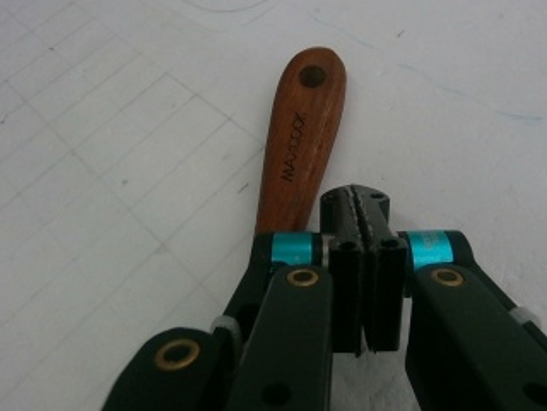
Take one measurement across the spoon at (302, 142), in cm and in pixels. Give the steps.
Physical size ≈ 2.0 cm
Edges: (269, 137), (331, 148)
Size in the image = √((331 − 269)² + (148 − 137)²) = 63 px
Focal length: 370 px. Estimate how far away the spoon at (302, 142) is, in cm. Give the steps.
Distance from the camera = focal length × physical size ÷ size in the image = 370 × 2.0 ÷ 63 = 11.7 cm
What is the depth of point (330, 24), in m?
0.15
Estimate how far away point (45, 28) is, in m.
0.17
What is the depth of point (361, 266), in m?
0.08
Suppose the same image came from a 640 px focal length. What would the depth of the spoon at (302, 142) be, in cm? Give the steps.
Distance from the camera = focal length × physical size ÷ size in the image = 640 × 2.0 ÷ 63 = 20.3 cm
